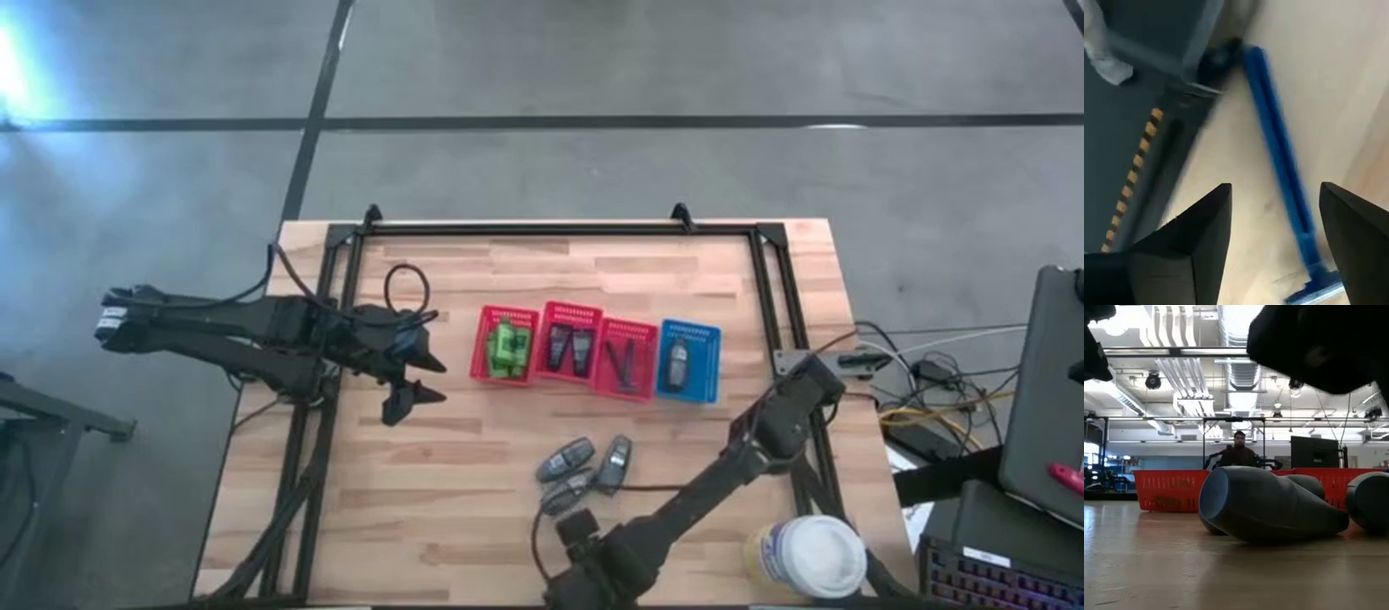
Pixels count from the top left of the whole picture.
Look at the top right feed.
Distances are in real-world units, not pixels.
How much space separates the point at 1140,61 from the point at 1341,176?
9.9cm

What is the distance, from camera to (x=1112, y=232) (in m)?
0.14

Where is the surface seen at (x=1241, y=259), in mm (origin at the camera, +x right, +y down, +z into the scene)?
(3, 53, 136)

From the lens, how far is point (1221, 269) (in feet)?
0.29

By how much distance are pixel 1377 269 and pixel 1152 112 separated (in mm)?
103

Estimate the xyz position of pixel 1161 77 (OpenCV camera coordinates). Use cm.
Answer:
(-3.1, -3.2, 11.9)

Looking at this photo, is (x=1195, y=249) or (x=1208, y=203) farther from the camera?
(x=1208, y=203)

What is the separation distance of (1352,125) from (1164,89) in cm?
8.3

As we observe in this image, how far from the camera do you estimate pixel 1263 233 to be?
132 mm

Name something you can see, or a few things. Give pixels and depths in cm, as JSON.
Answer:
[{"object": "blue-handled razor", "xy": [1282, 182], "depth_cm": 11.9}]

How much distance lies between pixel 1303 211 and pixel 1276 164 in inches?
0.97

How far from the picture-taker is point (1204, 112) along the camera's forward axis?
0.390 ft

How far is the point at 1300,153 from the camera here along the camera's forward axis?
123 mm

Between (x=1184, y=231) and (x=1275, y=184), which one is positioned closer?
(x=1184, y=231)

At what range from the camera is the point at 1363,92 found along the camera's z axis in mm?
115

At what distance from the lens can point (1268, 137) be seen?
0.12 meters

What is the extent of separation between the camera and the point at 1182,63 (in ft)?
0.35

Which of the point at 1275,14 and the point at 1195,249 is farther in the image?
the point at 1275,14
